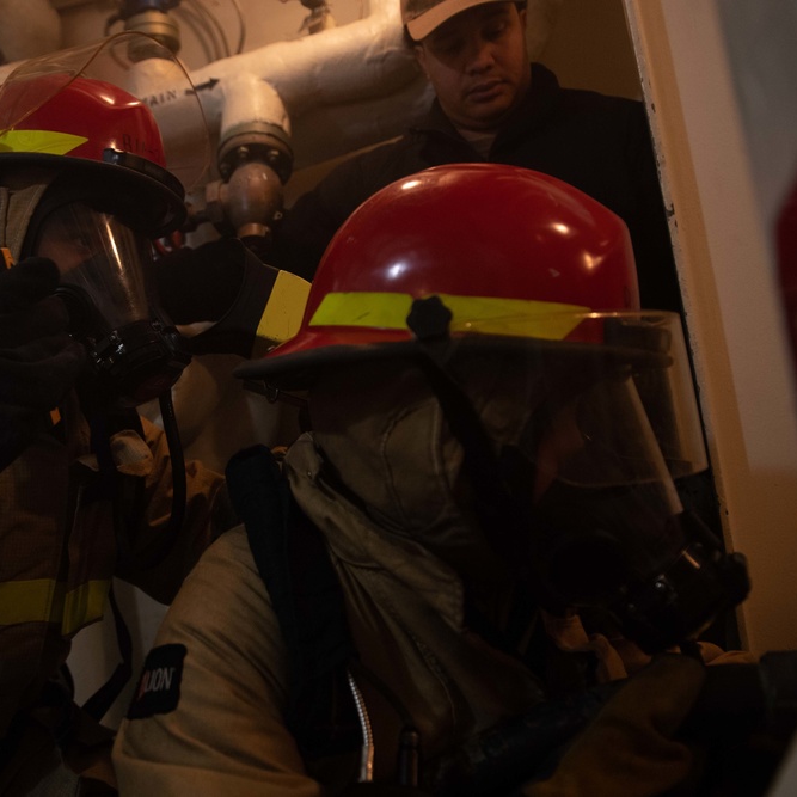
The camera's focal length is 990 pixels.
Give me the longest visible dimension of the scba face mask at column 111, row 298. 22.9 centimetres
Which is further into the scene, the scba face mask at column 111, row 298 or the red firefighter helmet at column 461, row 264? the scba face mask
